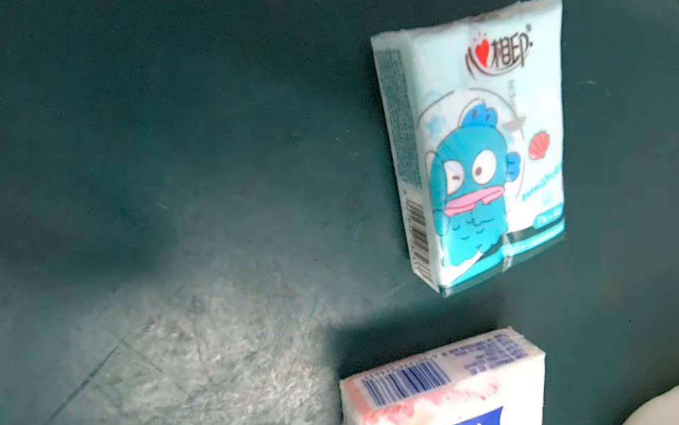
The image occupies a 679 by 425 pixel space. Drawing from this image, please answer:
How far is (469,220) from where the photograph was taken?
0.434 ft

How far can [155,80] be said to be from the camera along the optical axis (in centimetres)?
12.7

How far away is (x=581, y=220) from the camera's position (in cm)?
18.2

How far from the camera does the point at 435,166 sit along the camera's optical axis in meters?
0.125

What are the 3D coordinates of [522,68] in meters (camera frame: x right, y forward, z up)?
(0.051, 0.126, 0.037)

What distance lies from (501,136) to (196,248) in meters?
0.092

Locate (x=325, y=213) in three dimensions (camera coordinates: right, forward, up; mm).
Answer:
(-4, 148, -1)

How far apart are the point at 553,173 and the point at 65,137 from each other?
0.134m

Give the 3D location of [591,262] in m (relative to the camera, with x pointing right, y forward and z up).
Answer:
(0.111, 0.190, -0.020)

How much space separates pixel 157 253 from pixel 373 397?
3.05 inches

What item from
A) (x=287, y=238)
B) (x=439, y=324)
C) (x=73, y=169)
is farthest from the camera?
(x=439, y=324)

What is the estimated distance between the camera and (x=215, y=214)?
13.8 cm

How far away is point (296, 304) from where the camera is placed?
15.2 centimetres

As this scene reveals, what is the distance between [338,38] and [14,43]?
0.249 feet

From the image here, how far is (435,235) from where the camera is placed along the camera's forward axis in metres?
0.133

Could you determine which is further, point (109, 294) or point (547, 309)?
point (547, 309)

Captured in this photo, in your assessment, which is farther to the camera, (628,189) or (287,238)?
(628,189)

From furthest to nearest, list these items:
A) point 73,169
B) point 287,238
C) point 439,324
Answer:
point 439,324, point 287,238, point 73,169

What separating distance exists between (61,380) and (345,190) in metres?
0.094

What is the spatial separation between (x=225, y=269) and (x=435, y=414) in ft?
0.262

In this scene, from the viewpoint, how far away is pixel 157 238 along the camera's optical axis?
0.135 metres

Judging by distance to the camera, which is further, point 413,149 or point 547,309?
point 547,309

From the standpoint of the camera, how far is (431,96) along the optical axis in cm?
12.0
